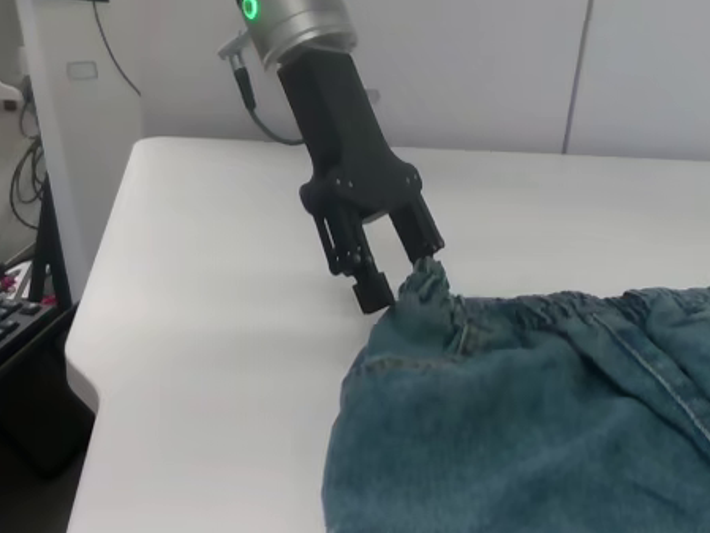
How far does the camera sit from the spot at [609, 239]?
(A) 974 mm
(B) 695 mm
(B) 695 mm
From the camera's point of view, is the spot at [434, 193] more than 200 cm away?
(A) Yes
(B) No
(B) No
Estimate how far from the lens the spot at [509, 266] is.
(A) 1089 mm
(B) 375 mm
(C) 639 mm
(C) 639 mm
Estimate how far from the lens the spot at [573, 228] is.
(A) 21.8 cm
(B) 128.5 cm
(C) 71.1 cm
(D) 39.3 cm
(C) 71.1 cm
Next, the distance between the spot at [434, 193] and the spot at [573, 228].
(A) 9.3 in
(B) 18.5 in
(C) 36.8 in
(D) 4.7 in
(D) 4.7 in
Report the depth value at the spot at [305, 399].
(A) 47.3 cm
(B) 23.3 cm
(A) 47.3 cm
